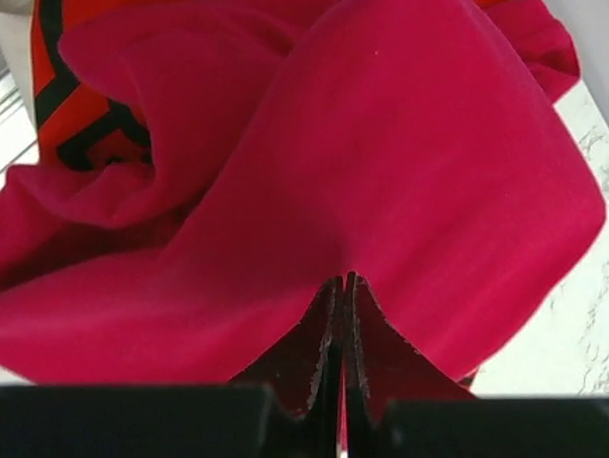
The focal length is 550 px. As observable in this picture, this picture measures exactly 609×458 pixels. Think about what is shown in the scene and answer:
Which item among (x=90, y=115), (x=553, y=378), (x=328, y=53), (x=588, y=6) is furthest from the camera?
(x=553, y=378)

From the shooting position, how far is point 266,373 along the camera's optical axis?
0.278 feet

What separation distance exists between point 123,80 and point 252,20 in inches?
1.80

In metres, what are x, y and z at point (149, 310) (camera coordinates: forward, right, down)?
(0.163, -0.045, 0.023)

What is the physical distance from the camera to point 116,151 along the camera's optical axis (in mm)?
210

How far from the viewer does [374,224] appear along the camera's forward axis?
0.541 feet

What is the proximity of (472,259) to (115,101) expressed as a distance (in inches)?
5.50

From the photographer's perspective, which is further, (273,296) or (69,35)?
(69,35)

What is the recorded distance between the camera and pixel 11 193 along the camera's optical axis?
189mm

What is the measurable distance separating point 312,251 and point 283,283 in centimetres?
1.3

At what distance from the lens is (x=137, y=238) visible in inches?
7.10

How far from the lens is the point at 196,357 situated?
16.9 centimetres

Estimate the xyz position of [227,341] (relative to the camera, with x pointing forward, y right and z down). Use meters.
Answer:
(0.165, -0.023, 0.033)

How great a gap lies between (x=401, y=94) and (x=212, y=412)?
142 millimetres

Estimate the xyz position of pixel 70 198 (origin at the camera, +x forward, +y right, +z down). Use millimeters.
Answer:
(182, -75, -10)

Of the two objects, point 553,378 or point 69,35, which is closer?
point 69,35

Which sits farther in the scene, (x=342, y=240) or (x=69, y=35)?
(x=69, y=35)

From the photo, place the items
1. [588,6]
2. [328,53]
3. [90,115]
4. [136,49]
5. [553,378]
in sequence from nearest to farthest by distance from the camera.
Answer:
1. [328,53]
2. [136,49]
3. [90,115]
4. [588,6]
5. [553,378]

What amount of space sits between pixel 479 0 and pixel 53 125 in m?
0.17

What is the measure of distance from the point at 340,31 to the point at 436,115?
0.04 m

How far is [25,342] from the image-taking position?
17.4 centimetres

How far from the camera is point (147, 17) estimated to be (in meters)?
0.18

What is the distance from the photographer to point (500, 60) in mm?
174
